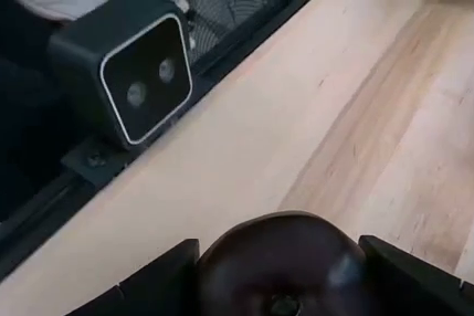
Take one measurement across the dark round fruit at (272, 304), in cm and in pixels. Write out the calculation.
True span ≈ 4.2 cm
Opposite edges: (196, 304), (380, 304)
Span in the image = 380 - 196 = 184 px
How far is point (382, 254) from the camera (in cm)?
9.1
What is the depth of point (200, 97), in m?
0.18
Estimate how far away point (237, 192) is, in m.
0.16
